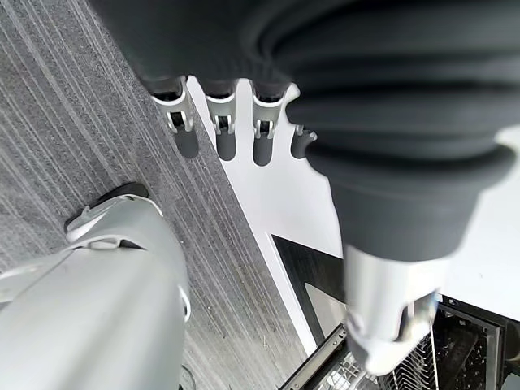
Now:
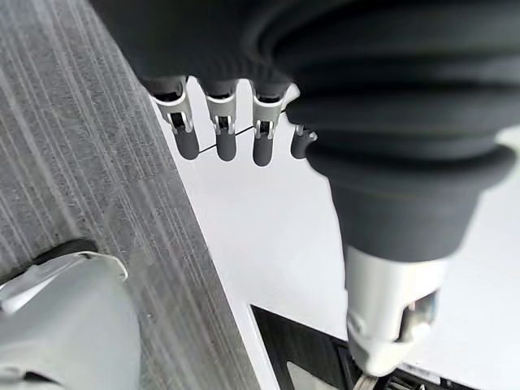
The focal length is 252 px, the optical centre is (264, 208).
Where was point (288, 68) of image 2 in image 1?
on the gripper
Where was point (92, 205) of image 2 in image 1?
[118, 143]
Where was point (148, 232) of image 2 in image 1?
[172, 169]
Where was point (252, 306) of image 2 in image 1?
[273, 236]
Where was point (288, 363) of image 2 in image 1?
[306, 284]
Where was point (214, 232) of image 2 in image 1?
[235, 168]
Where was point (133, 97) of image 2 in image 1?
hidden
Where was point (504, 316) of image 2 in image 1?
[510, 244]
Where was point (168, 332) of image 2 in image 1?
[200, 256]
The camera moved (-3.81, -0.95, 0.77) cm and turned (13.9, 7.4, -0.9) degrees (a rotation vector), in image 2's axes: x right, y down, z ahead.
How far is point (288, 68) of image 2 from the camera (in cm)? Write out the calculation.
Match in image 1: it moves with the camera, so can't triangulate
Estimated depth ≈ 6.1 cm
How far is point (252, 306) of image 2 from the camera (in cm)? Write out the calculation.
Match in image 1: (273, 236)
Lens distortion: small
Corrected for the turn = (273, 236) rotated by (-13.9, -7.4, 0.9) degrees = (239, 301)
Parallax in x = 239 − 252 = -13 px
Pixels from centre = 239 − 264 = -25 px
Depth = (focal length × move right − pixels from centre × move ahead) ÷ parallax = (252 × (-3.81) − (-25) × 0.77) ÷ (-13) = (-960.12 − (-19.25)) ÷ (-13) = -940.87 ÷ (-13) = 72.4 cm
